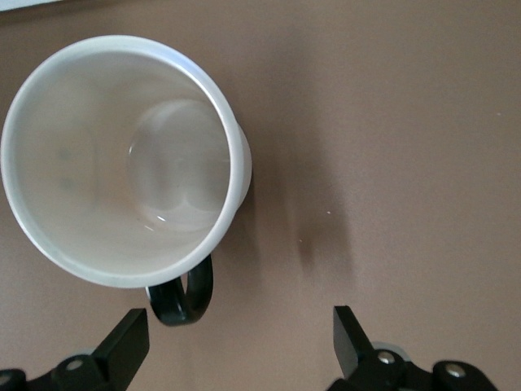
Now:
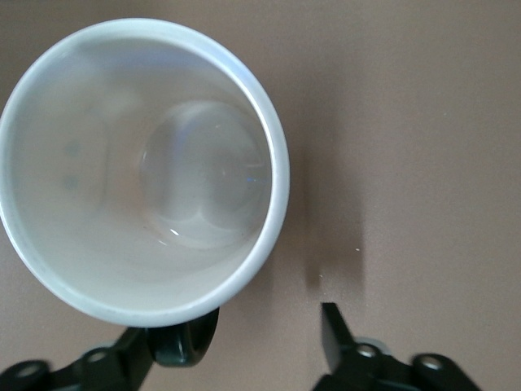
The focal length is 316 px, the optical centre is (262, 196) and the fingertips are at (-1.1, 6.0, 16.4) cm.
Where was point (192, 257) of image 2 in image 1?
[182, 237]
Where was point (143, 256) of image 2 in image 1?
[138, 239]
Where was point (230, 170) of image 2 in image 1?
[208, 159]
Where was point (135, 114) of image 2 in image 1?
[115, 120]
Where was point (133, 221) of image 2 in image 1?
[126, 213]
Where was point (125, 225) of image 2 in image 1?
[119, 216]
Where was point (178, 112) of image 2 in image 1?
[154, 113]
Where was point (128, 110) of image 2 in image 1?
[108, 117]
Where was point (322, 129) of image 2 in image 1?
[285, 113]
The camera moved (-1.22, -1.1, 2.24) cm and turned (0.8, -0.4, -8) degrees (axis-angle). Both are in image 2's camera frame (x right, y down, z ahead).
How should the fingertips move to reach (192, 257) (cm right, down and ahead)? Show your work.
In image 1: (182, 237)
Lens distortion: small
Without the rotation = (182, 237) rotated by (-0.8, 0.4, 8) degrees = (179, 230)
Disparity in y = 230 - 257 = -27 px
Pixels from centre = 230 - 196 = 34 px
Depth = (focal length * move down - pixels from centre * move ahead) / disparity = (316 * (-1.1) - 34 * 2.24) / (-27) = (-347.6 - 76.16) / (-27) = -423.76 / (-27) = 15.7 cm
Right of the camera = (x - centre x) * depth / focal length = (192 - 262) * 15.7 / 316 = -3.5 cm
Down from the camera = (y - centre y) * depth / focal length = (257 - 196) * 15.7 / 316 = 3.0 cm
From the fingertips = (right, down, depth) - fingertips = (-3.5, 3.0, 15.7) - (-1.1, 6.0, 16.4) = (-2.4, -3.0, -0.7) cm
Between the fingers? no
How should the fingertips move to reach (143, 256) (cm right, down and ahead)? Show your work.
In image 1: (138, 239)
Lens distortion: small
Without the rotation = (138, 239) rotated by (-0.8, 0.4, 8) degrees = (135, 226)
Disparity in y = 226 - 256 = -30 px
Pixels from centre = 226 - 196 = 30 px
Depth = (focal length * move down - pixels from centre * move ahead) / disparity = (316 * (-1.1) - 30 * 2.24) / (-30) = (-347.6 - 67.2) / (-30) = -414.8 / (-30) = 13.8 cm
Right of the camera = (x - centre x) * depth / focal length = (143 - 262) * 13.8 / 316 = -5.2 cm
Down from the camera = (y - centre y) * depth / focal length = (256 - 196) * 13.8 / 316 = 2.6 cm
From the fingertips = (right, down, depth) - fingertips = (-5.2, 2.6, 13.8) - (-1.1, 6.0, 16.4) = (-4.1, -3.4, -2.6) cm
Between the fingers? no
